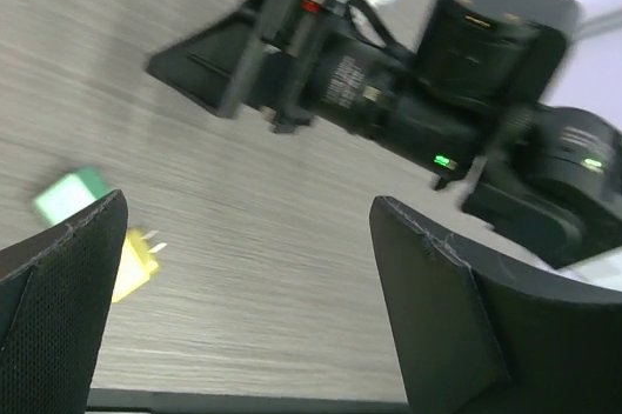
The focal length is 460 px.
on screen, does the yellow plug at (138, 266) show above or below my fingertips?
Below.

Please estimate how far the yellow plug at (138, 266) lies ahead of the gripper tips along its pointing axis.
Around 7.3 centimeters.

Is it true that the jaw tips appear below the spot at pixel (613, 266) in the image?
No.

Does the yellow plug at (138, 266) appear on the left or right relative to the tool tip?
Left.

